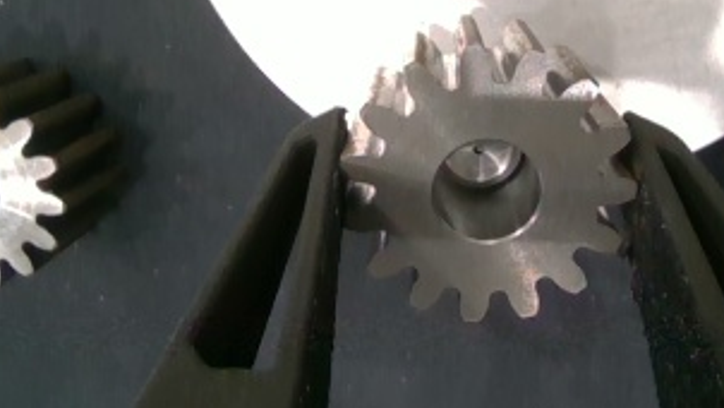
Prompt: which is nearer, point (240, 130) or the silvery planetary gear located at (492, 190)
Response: silvery planetary gear located at (492, 190)

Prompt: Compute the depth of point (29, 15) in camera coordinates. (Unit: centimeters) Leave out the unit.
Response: 16.5

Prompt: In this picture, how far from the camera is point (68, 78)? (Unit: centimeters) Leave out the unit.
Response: 16.8

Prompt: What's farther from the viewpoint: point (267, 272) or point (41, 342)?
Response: point (41, 342)

